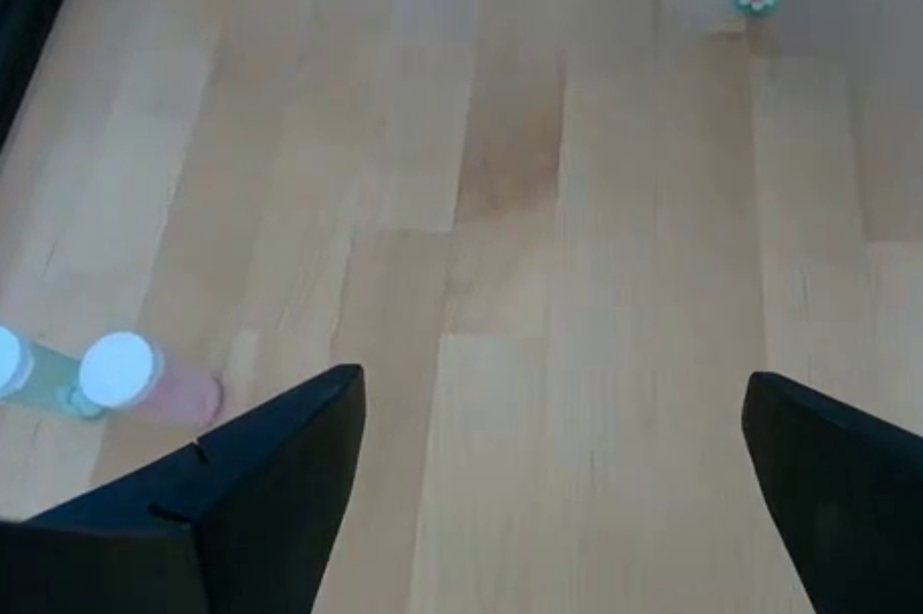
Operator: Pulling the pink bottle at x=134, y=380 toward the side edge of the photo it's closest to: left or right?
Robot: Left
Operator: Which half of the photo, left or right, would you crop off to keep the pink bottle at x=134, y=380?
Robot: Right
